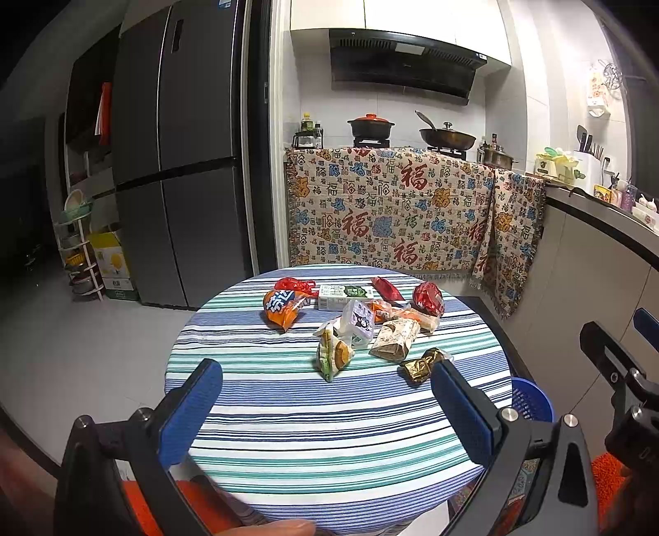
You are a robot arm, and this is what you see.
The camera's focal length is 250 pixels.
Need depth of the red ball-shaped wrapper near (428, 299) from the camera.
20.2 inches

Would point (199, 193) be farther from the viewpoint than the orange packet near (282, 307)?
yep

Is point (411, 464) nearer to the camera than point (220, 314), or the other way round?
point (411, 464)

